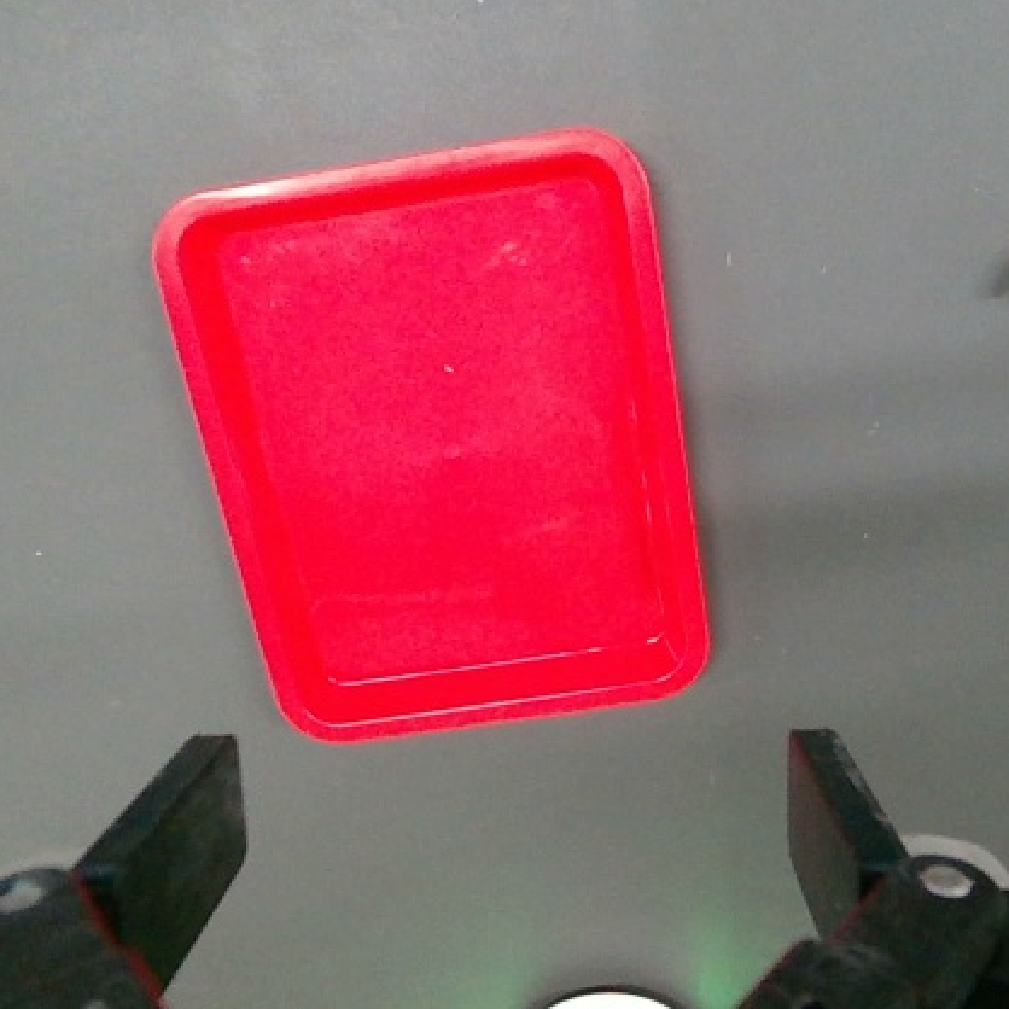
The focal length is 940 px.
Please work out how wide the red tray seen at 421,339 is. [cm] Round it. 26
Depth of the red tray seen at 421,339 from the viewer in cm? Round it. 53
